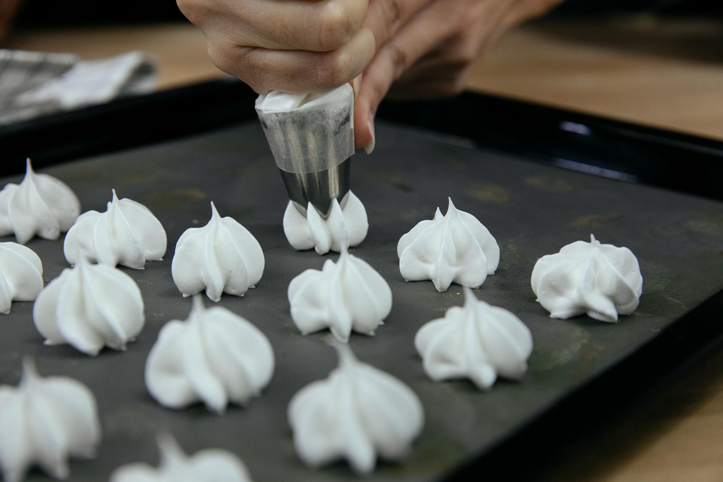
> The metal piping tip is how far from the camera, in cm? Number only.
38.2
> What is the distance between the metal piping tip at (319, 188) and the piping bag at (311, 144), measured point to point, in cm? Number only.
2.0
> I want to know how far the spot at pixel (640, 360) is from the meringue cookie at (355, 417). Answer in cm. Number only.
8.7
